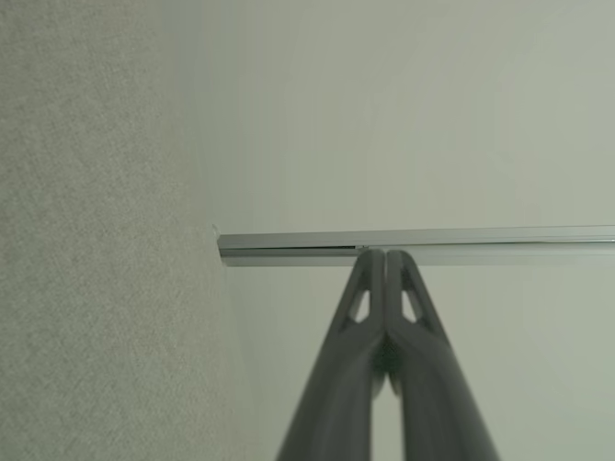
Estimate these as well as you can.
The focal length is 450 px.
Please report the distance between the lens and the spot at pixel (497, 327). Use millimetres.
772
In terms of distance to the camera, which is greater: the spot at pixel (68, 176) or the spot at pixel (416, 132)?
spot at pixel (416, 132)
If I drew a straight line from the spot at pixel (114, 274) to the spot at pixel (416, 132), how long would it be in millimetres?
503
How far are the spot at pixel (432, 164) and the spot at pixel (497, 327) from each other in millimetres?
329
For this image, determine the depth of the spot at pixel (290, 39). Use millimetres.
644
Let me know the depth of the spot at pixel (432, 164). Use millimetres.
682
